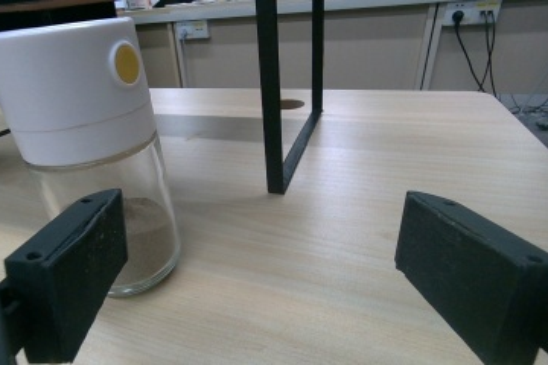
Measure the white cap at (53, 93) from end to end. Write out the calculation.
Physical size ≈ 7.1 cm
Endpoints: (0, 104), (145, 77)
Size in the image = √((145 − 0)² + (104 − 77)²) = 147 px
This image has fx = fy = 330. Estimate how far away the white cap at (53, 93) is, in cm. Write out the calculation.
Depth = focal length × physical size ÷ size in the image = 330 × 7.1 ÷ 147 = 15.9 cm
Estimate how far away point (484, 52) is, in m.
1.205
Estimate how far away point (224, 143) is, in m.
0.453
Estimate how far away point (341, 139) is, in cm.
43.2
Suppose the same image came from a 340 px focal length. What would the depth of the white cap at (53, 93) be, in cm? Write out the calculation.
Depth = focal length × physical size ÷ size in the image = 340 × 7.1 ÷ 147 = 16.4 cm
